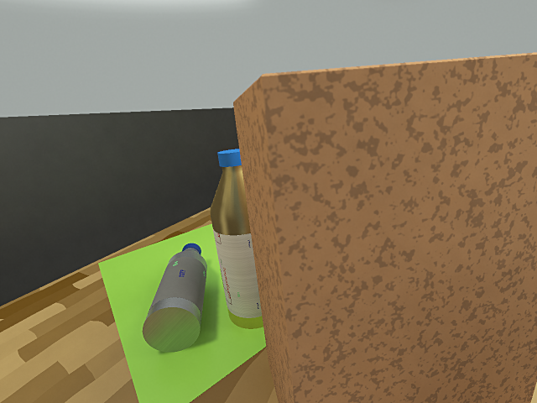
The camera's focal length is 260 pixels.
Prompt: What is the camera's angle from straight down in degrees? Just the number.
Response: 72

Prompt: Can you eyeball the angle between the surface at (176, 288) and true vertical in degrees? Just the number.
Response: 80

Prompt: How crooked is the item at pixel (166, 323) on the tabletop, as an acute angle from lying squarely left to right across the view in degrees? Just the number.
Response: 81

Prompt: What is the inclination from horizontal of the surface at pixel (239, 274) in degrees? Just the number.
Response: 90

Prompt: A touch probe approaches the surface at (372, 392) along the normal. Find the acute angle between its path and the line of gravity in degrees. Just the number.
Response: 90

